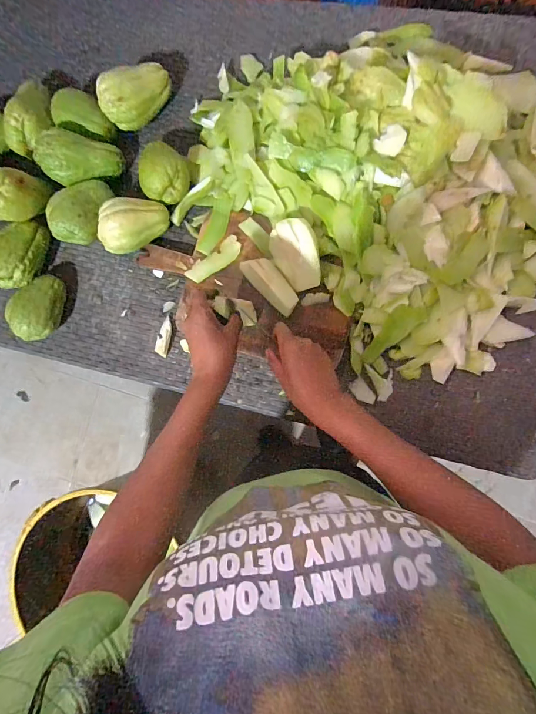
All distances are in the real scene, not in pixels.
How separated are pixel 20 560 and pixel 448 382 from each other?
1.011m

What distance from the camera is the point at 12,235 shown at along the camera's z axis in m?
0.621

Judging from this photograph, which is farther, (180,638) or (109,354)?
(109,354)

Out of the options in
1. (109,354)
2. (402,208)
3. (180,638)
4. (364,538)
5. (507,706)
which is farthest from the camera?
(109,354)

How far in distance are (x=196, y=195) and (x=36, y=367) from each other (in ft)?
3.903

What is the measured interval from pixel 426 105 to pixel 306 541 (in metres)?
0.551

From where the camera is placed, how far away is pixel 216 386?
1.480 ft

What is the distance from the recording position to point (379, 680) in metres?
0.168

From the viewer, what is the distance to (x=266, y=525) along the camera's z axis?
9.50 inches

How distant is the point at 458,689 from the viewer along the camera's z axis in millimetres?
160

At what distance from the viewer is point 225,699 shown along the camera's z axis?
17.1 cm

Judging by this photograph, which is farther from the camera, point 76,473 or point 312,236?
point 76,473

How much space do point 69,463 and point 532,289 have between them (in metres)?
1.508

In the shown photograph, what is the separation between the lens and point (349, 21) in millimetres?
635

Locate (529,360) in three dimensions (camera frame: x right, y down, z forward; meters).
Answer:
(0.410, 0.006, 0.564)

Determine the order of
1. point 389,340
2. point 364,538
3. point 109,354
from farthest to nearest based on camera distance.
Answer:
point 109,354
point 389,340
point 364,538

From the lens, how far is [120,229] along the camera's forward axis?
599mm

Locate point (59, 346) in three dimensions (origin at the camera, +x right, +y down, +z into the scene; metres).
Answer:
(-0.392, -0.019, 0.679)

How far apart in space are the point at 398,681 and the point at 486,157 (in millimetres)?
588

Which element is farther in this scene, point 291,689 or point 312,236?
point 312,236

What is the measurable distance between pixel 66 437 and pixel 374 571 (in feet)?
4.750

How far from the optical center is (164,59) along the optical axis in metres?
0.651

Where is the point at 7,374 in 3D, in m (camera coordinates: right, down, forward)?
(-1.044, 0.072, 1.445)
